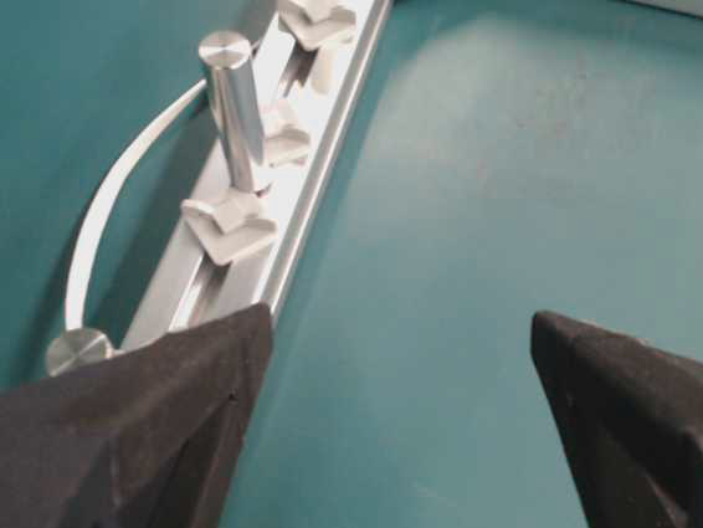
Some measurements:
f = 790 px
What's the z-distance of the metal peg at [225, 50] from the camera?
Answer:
17.1 centimeters, roughly.
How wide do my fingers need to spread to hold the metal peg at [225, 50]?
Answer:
About 1.0 centimeters across.
